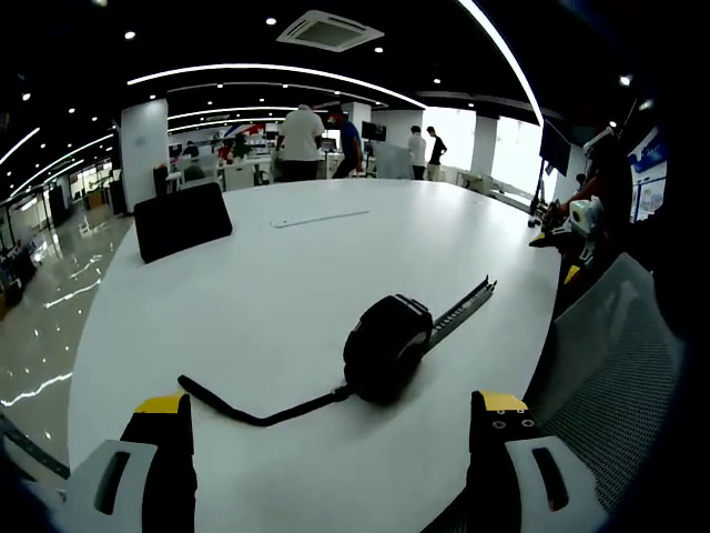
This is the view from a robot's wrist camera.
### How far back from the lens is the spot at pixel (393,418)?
About 184 millimetres.

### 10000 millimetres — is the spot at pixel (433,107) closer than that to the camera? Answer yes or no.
Yes.

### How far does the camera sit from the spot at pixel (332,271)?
About 382 millimetres.

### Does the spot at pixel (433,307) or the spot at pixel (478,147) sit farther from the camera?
The spot at pixel (478,147).

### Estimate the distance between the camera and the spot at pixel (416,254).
About 452 millimetres.

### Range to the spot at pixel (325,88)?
About 4538 millimetres.

